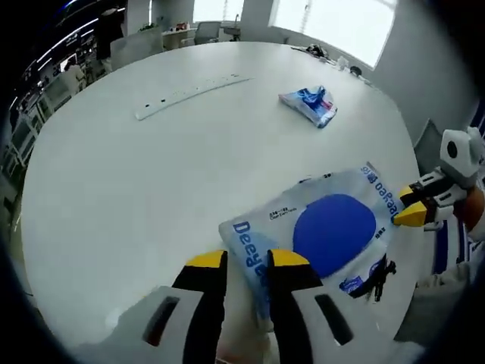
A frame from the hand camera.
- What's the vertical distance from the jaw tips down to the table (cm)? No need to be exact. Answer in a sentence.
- The tips are 2 centimetres up.
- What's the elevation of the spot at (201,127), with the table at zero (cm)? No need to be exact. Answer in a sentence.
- Its height is 0 centimetres.
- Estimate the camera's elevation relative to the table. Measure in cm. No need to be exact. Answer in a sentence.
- The camera is at 15 centimetres.
